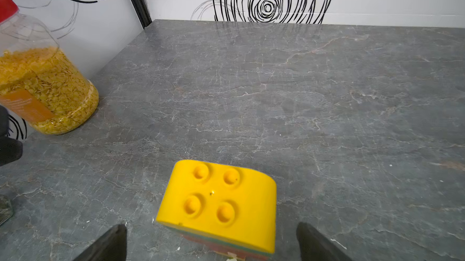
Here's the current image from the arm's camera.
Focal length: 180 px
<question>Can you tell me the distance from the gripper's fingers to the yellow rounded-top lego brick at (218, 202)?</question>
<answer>0.02 metres</answer>
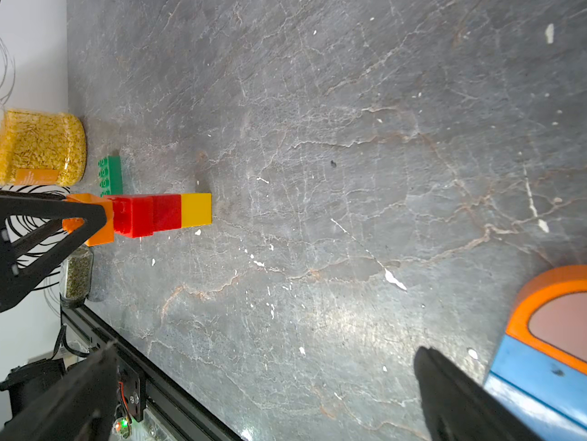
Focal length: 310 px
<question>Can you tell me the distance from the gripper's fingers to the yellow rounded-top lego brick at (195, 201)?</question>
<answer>0.24 metres</answer>
